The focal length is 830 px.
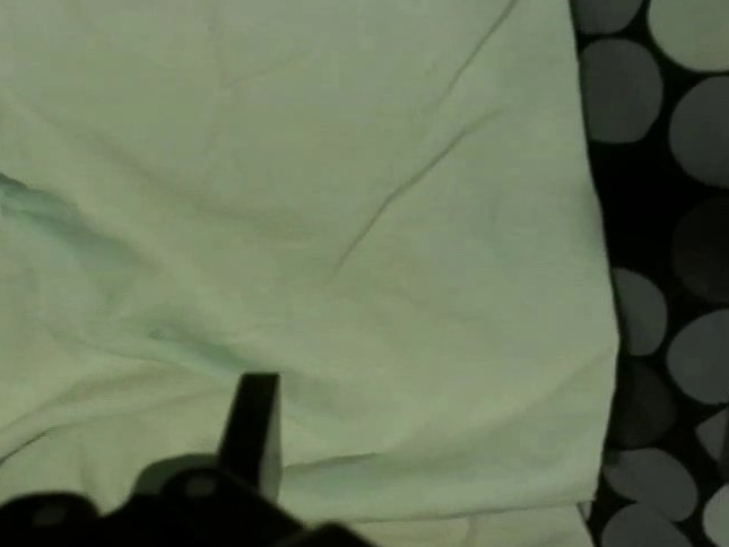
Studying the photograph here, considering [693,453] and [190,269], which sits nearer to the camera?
[693,453]

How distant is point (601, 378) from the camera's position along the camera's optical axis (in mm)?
337

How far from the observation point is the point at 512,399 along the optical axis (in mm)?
365

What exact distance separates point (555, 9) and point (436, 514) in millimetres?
218

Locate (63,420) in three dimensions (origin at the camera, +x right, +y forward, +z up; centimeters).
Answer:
(-18.4, 49.9, -9.0)

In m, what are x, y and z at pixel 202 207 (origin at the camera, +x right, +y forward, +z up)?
(-0.081, 0.417, 0.033)

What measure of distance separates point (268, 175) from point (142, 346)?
0.399 ft

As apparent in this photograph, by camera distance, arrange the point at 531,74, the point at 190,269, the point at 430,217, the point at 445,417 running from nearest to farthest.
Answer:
the point at 531,74, the point at 430,217, the point at 445,417, the point at 190,269

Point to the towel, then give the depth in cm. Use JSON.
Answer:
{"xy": [318, 165], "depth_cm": 37.3}

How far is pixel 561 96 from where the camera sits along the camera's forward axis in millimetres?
324

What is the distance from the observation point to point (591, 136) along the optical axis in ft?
1.07

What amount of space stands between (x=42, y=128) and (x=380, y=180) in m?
0.21

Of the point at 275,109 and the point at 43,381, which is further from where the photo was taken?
the point at 43,381

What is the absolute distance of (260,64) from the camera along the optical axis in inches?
14.83

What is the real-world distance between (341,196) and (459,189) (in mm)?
55

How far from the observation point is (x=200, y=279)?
44.1 centimetres

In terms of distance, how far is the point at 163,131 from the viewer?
0.42 metres

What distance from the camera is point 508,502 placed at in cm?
35.0
